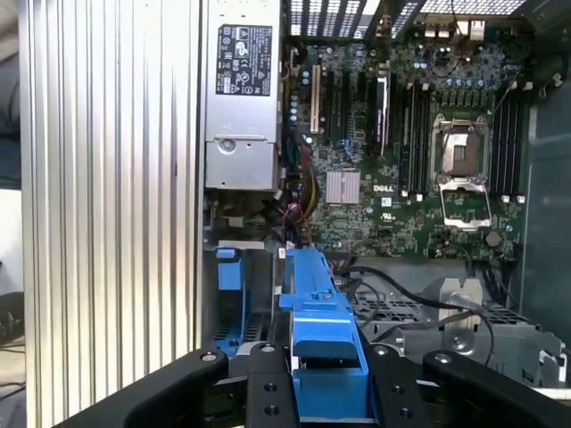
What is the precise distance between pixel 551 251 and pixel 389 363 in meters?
0.44

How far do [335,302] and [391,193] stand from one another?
376mm

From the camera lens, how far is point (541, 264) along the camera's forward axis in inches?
17.53

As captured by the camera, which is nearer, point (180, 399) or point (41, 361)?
point (180, 399)

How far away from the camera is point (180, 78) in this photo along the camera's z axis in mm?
504

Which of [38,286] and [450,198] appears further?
[38,286]

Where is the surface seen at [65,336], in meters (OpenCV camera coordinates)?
(-0.326, 0.175, 0.519)

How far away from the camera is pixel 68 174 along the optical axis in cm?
51.3

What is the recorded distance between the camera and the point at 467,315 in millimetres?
375

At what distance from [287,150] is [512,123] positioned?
308 mm

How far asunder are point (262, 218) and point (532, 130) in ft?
1.25

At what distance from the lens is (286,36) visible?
1.392ft

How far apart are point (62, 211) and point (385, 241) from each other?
1.548 feet

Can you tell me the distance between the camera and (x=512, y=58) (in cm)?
47.0

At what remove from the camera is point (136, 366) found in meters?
0.52

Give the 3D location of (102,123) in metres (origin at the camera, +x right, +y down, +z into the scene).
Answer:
(-0.265, -0.139, 0.508)

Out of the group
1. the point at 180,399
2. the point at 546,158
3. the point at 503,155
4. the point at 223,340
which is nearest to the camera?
the point at 180,399

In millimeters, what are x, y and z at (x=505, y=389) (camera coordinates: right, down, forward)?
(60, 46, 94)

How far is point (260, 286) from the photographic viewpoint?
0.41 meters

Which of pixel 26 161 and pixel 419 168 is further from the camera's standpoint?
pixel 26 161

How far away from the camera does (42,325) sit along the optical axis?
1.692ft

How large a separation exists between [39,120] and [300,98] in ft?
1.25

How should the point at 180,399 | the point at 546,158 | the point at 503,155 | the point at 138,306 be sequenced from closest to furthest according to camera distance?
the point at 180,399, the point at 546,158, the point at 503,155, the point at 138,306
